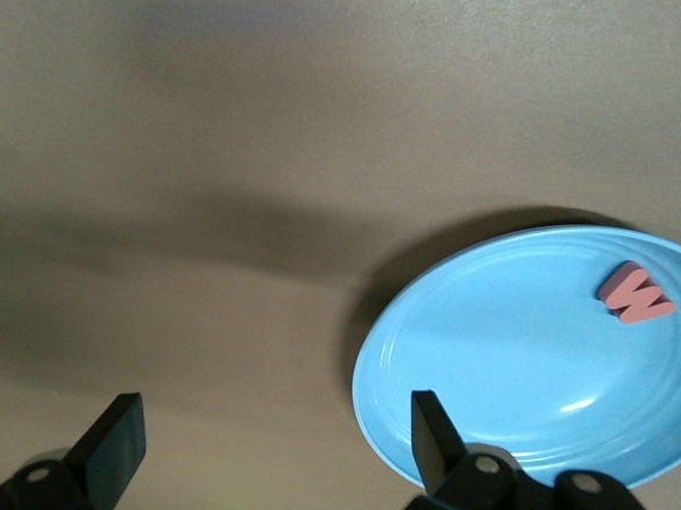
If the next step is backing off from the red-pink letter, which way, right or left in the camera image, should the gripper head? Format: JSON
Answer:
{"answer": "left"}
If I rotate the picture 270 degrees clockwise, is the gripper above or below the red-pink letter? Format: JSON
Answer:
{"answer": "below"}
